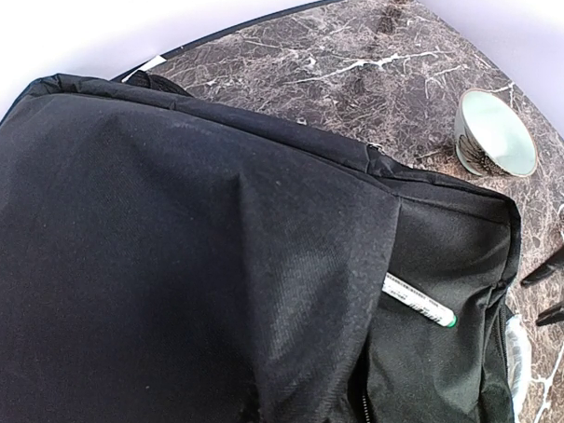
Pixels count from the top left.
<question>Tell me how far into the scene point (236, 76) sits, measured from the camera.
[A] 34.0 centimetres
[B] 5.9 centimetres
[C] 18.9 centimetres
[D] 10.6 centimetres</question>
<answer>A</answer>
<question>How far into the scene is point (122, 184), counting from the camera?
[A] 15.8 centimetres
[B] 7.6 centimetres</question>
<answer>A</answer>
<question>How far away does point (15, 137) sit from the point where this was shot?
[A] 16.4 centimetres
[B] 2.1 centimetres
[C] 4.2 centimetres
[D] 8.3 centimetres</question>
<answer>A</answer>
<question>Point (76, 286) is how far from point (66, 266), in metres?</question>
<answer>0.013 metres</answer>
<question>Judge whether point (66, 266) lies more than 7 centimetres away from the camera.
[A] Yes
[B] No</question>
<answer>A</answer>
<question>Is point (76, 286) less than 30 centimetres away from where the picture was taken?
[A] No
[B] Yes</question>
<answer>B</answer>
